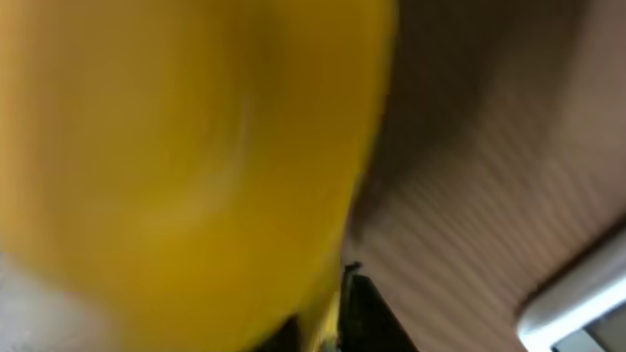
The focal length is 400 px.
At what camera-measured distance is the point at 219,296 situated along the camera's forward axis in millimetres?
102

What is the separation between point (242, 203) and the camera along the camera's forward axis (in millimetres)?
93

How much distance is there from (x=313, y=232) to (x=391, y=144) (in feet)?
0.10

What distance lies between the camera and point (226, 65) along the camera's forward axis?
0.08 metres

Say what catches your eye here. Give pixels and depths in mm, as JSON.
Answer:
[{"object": "yellow scoop", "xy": [148, 122], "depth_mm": 79}]

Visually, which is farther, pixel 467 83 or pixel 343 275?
pixel 343 275

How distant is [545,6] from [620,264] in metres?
0.10

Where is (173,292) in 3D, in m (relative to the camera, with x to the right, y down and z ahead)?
(-0.034, 0.028, 0.099)

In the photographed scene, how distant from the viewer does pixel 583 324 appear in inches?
5.45

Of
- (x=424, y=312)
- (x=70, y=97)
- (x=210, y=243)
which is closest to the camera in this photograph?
(x=70, y=97)

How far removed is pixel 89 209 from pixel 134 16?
0.04 metres

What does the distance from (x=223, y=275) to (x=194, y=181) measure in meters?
0.03

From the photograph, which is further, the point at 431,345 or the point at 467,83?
the point at 431,345

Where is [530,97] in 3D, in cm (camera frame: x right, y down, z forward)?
(5.9, -2.1, 10.6)

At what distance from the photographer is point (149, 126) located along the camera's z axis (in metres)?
0.08

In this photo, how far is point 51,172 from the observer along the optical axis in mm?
79

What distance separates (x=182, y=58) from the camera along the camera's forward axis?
0.08 m

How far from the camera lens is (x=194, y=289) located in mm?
100
